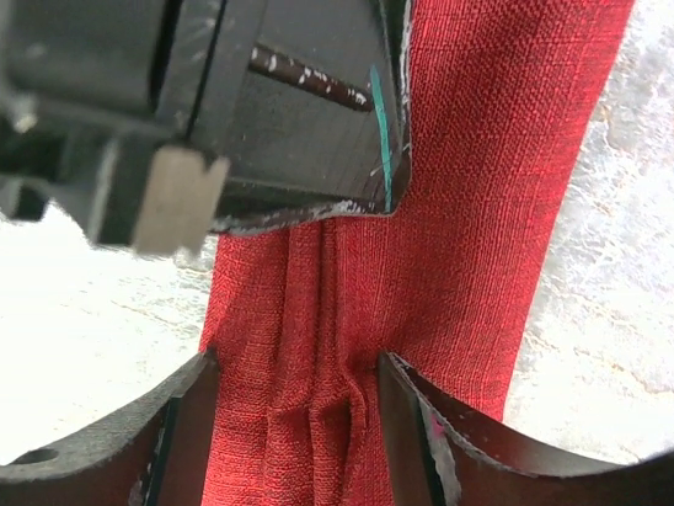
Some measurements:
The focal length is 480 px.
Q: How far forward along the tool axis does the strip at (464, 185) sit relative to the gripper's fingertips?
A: Close to 1.0 inches.
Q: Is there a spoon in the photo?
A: No, there is no spoon in view.
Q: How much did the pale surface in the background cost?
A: I can't tell what the surface cost from a photo.
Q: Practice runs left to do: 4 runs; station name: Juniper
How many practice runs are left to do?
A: There are 4 runs left to do.
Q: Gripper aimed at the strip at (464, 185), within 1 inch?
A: No.
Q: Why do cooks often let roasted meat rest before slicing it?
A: Resting helps the meat keep more of its juices when it is cut.
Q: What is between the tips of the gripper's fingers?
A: A piece of red woven fabric with folds in it is between the fingertips.
